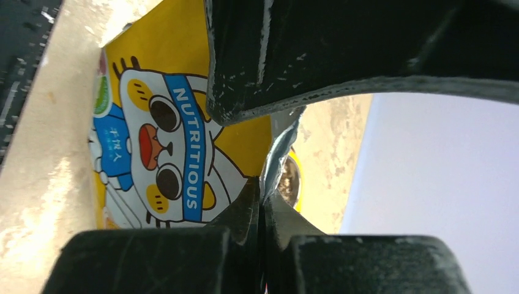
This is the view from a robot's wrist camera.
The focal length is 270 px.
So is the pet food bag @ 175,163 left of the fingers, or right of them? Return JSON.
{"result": "left"}
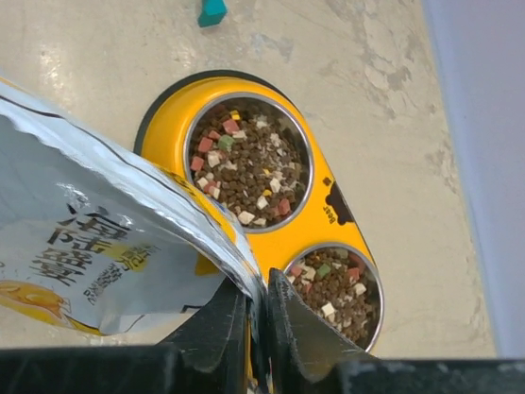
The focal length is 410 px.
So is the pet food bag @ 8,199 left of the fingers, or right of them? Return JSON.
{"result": "left"}
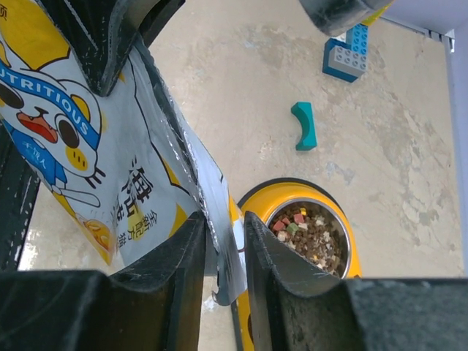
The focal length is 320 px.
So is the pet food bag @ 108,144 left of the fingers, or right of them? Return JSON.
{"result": "left"}
